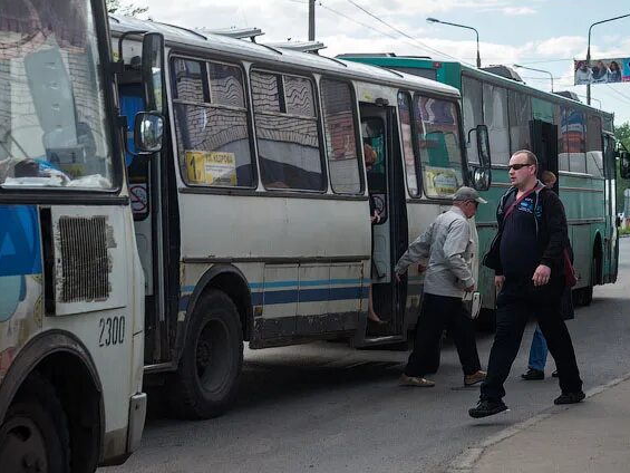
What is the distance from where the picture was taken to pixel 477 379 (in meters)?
13.6

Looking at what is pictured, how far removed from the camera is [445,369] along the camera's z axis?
15.0 metres

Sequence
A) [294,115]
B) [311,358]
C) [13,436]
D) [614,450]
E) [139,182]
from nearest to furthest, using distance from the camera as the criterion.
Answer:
1. [13,436]
2. [614,450]
3. [139,182]
4. [294,115]
5. [311,358]

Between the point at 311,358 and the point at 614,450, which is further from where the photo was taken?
the point at 311,358

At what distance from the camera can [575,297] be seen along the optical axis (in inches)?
999

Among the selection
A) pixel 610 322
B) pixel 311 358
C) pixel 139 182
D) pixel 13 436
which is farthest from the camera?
pixel 610 322

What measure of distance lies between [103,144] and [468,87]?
41.7ft

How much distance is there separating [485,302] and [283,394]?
6.24m

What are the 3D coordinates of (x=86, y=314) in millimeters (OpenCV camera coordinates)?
(-1012, 343, 6347)

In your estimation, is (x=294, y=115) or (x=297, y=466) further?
(x=294, y=115)

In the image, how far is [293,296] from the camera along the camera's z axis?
12.6 meters

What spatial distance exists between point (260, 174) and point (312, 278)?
4.16ft

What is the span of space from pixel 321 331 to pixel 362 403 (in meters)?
0.91

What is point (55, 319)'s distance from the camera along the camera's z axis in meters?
6.07

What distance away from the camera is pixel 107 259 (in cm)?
658

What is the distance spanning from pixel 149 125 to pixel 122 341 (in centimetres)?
141

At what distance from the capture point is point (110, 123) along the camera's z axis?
22.4 ft

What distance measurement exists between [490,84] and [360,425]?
9677 mm

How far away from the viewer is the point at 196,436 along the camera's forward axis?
418 inches

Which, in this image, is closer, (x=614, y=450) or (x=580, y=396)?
(x=614, y=450)

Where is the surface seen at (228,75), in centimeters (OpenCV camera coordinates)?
(-72, -133, 1182)

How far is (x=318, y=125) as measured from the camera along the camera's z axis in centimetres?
1330

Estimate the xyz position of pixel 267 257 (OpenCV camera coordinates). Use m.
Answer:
(-0.40, 0.17, 12.09)
